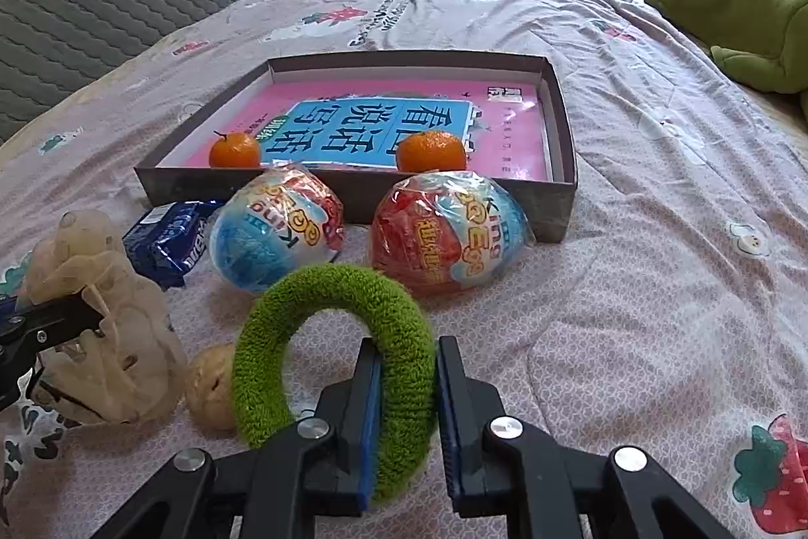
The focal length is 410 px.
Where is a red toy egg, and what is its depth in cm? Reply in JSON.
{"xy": [448, 239], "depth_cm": 16.1}
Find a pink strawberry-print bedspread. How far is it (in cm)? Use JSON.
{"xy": [680, 312], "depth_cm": 16.6}
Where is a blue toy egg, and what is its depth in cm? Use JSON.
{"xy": [277, 233], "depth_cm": 16.1}
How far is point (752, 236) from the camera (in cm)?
19.0
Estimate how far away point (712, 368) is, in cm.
13.8
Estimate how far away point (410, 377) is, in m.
0.103
